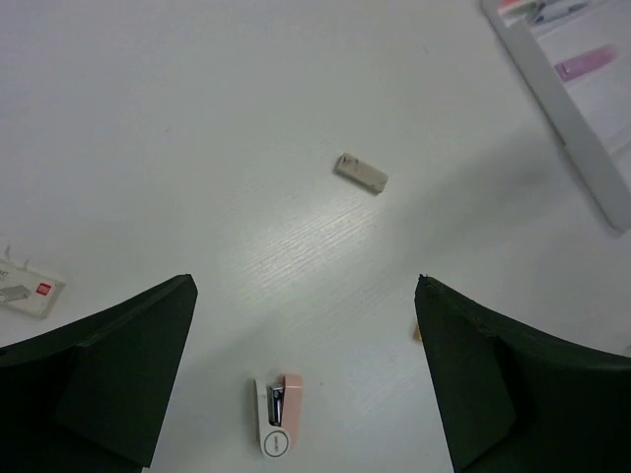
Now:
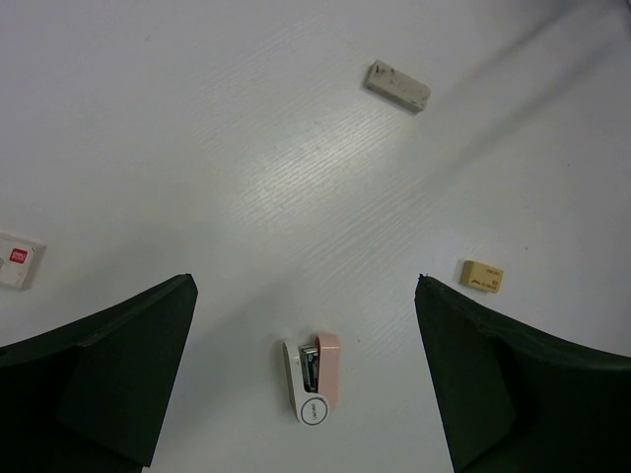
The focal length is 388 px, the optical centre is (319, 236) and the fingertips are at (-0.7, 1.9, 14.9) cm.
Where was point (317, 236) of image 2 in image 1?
[290, 290]
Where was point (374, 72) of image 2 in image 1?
[342, 161]
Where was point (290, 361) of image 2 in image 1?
[258, 395]
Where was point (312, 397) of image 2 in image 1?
[275, 430]
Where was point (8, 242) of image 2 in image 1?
[36, 278]
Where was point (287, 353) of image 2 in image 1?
[256, 388]
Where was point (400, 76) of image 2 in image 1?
[363, 165]
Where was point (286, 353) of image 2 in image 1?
[255, 388]
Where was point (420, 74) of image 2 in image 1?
[380, 164]
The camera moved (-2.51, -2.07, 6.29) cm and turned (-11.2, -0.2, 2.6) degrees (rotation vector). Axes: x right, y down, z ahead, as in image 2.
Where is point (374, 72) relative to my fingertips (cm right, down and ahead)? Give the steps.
Match in image 1: (342, 161)
Lens distortion: small
Corrected for the turn = (342, 161) rotated by (11.2, 0.2, -2.6) degrees = (339, 77)
Disparity in x = 339 - 374 = -35 px
Pixels from centre = 339 - 319 = 20 px
Depth = (focal length · move right - pixels from centre · move ahead) / disparity = (388 · (-2.51) - 20 · 6.29) / (-35) = (-973.88 - 125.8) / (-35) = -1099.68 / (-35) = 31.4 cm
Right of the camera = (x - centre x) · depth / focal length = (374 - 319) · 31.4 / 388 = 4.5 cm
Down from the camera = (y - centre y) · depth / focal length = (72 - 236) · 31.4 / 388 = -13.3 cm
Offset = (right, down, depth) - fingertips = (4.5, -13.3, 31.4) - (-0.7, 1.9, 14.9) = (5.2, -15.2, 16.5) cm
Between the fingers? no
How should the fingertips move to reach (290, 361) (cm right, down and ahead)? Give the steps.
Match in image 1: (258, 395)
Lens distortion: small
Corrected for the turn = (258, 395) rotated by (11.2, 0.2, -2.6) degrees = (268, 314)
Disparity in y = 314 - 361 = -47 px
Pixels from centre = 314 - 236 = 78 px
Depth = (focal length · move down - pixels from centre · move ahead) / disparity = (388 · (-2.07) - 78 · 6.29) / (-47) = (-803.16 - 490.62) / (-47) = -1293.78 / (-47) = 27.5 cm
Right of the camera = (x - centre x) · depth / focal length = (290 - 319) · 27.5 / 388 = -2.1 cm
Down from the camera = (y - centre y) · depth / focal length = (361 - 236) · 27.5 / 388 = 8.9 cm
Offset = (right, down, depth) - fingertips = (-2.1, 8.9, 27.5) - (-0.7, 1.9, 14.9) = (-1.4, 7.0, 12.6) cm
Between the fingers? no
